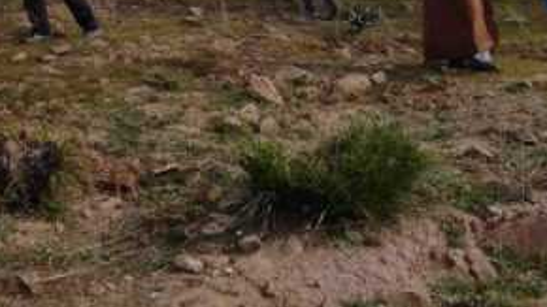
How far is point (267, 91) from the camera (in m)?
6.22
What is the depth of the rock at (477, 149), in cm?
503.9
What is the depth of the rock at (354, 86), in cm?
668.8
